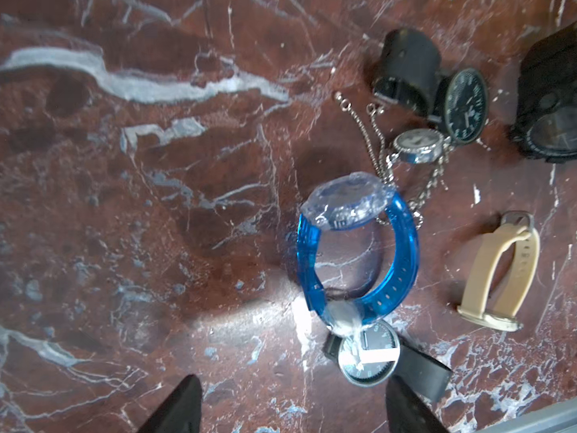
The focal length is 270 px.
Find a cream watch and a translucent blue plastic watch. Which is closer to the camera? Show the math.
Cream watch: pixel (518, 230), depth ≈ 17.7 cm
Translucent blue plastic watch: pixel (347, 202), depth ≈ 11.8 cm
Comparison: 11.8 < 17.7
Closer: translucent blue plastic watch
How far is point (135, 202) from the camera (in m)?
0.125
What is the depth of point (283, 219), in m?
0.147
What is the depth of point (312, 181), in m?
0.148
